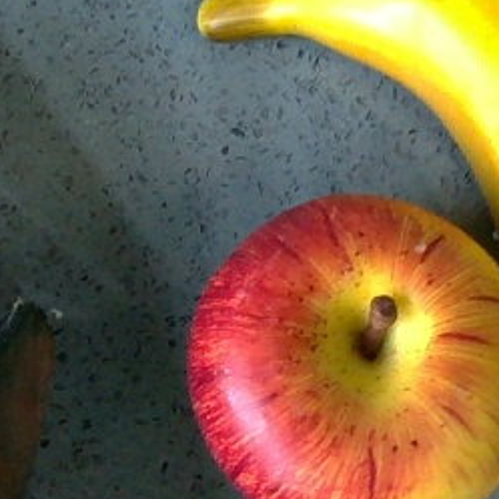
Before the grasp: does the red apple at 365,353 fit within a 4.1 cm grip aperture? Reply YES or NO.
NO.
